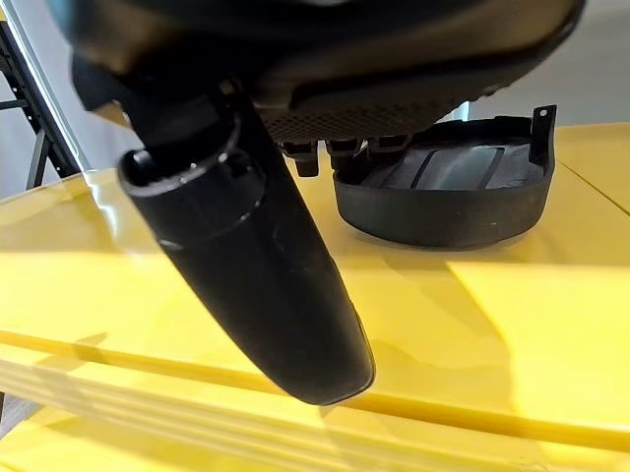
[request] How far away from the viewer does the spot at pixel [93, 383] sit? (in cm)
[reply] 14.5 cm, roughly.
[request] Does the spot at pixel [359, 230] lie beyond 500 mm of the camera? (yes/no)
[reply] no
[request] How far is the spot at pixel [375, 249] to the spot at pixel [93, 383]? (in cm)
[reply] It's about 16.9 cm.
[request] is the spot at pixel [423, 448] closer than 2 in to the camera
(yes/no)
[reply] no
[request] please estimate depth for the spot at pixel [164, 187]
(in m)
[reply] 0.050 m.
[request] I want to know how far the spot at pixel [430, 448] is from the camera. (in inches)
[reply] The camera is 3.8 in from the spot at pixel [430, 448].
